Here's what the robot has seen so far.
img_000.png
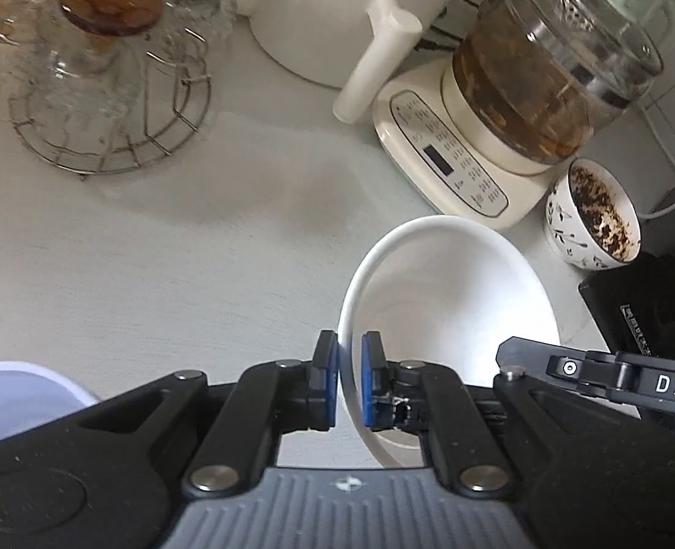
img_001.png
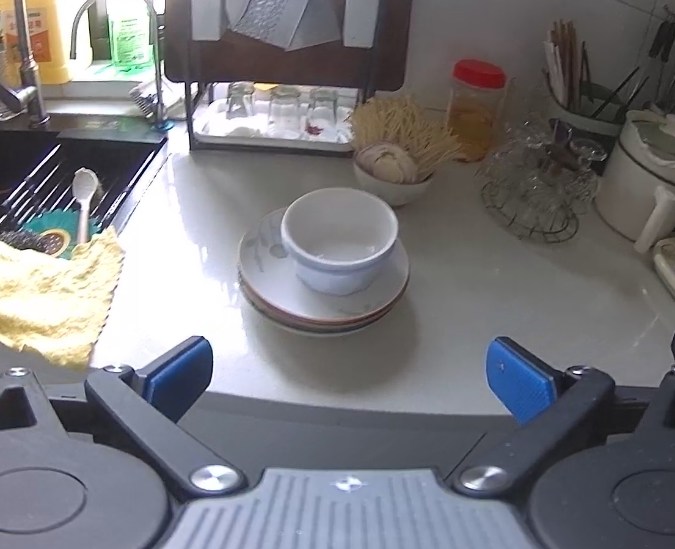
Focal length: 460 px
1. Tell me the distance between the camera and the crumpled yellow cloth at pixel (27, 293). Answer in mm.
456
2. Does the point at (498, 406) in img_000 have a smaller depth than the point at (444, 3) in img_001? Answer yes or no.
yes
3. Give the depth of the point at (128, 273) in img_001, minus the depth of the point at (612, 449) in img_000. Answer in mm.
455
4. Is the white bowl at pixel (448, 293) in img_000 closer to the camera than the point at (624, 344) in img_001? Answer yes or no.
yes
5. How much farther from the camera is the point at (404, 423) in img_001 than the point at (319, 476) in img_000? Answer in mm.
381
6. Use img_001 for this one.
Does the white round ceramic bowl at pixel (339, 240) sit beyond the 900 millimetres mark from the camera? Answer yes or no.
no
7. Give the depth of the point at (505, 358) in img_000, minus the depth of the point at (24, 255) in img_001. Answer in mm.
-293
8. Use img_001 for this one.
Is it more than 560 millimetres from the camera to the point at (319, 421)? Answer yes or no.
no
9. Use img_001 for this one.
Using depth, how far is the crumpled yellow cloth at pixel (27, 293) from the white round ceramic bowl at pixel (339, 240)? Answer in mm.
385
